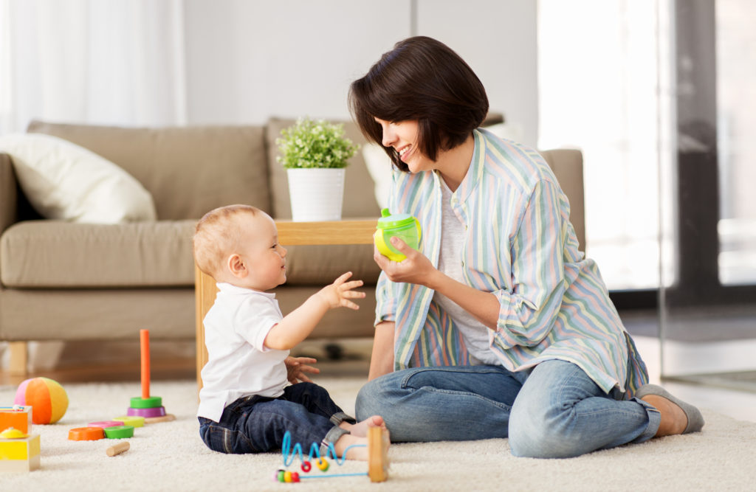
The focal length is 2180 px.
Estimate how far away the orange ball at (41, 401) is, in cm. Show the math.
Opposite edges: (13, 400), (68, 400)
Actual span ≈ 11.7 cm
Apparent span = 68 - 13 = 55 px
Depth = focal length * actual span / apparent span = 2180 * 11.7 / 55 = 463.7 cm
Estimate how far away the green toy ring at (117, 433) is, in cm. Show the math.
Opposite edges: (104, 433), (133, 431)
Actual span ≈ 6.1 cm
Apparent span = sqrt((133 - 104)^2 + (433 - 431)^2) = 29 px
Depth = focal length * actual span / apparent span = 2180 * 6.1 / 29 = 458.6 cm
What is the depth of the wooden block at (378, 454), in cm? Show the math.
Opposite edges: (378, 426), (378, 482)
Actual span ≈ 10.6 cm
Apparent span = 482 - 426 = 56 px
Depth = focal length * actual span / apparent span = 2180 * 10.6 / 56 = 412.6 cm
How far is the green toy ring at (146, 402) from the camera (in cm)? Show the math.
Opposite edges: (130, 402), (162, 402)
Actual span ≈ 7.0 cm
Apparent span = 162 - 130 = 32 px
Depth = focal length * actual span / apparent span = 2180 * 7.0 / 32 = 476.9 cm
